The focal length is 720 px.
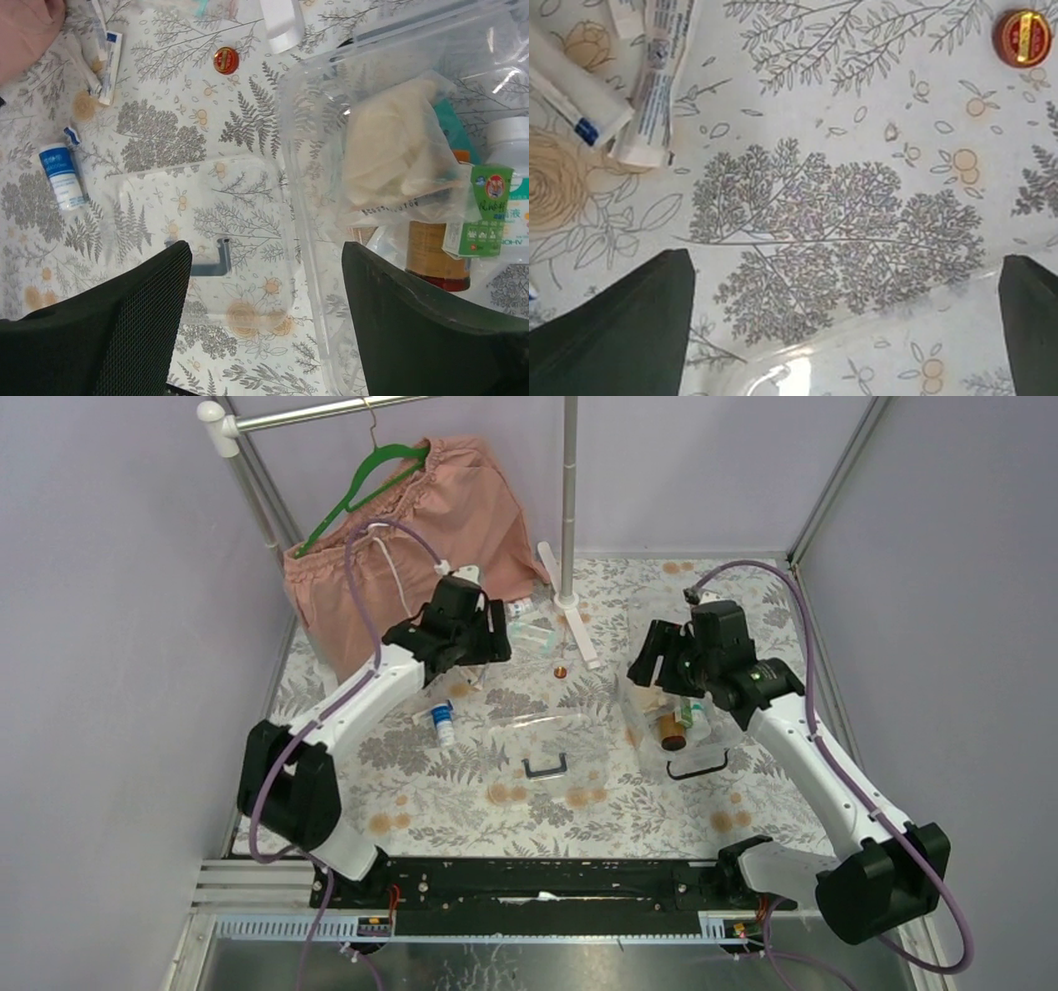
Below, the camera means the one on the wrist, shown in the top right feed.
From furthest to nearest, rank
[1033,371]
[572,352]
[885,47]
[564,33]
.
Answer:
[885,47] > [564,33] > [1033,371] > [572,352]

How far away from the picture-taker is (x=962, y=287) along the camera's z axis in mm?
321

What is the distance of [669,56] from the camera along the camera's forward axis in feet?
0.91

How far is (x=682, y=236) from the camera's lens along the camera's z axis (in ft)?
0.97

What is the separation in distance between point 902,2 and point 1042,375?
0.22 meters

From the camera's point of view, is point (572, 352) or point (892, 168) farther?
point (892, 168)

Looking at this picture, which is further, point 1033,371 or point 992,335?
point 992,335

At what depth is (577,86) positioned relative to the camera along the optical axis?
27.1cm

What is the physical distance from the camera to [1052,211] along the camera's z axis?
0.33m

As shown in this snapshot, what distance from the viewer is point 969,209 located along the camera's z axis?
1.040ft

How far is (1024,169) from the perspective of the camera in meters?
0.32

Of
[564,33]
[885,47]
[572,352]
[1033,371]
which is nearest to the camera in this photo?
[572,352]

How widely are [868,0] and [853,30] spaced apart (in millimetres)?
14

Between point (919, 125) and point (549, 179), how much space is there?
153 millimetres

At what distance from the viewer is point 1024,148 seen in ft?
1.04

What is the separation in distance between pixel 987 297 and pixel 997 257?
0.062 ft

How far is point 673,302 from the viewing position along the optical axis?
13.9 centimetres

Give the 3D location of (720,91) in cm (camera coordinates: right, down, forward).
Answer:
(-2.9, -4.3, 29.1)

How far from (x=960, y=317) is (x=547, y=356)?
0.26m

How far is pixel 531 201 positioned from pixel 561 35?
0.06 m

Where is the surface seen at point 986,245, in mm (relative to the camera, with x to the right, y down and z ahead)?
(88, 22, 321)

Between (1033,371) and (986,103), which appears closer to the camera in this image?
(1033,371)

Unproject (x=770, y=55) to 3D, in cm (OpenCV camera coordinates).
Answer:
(-0.9, -5.8, 29.3)
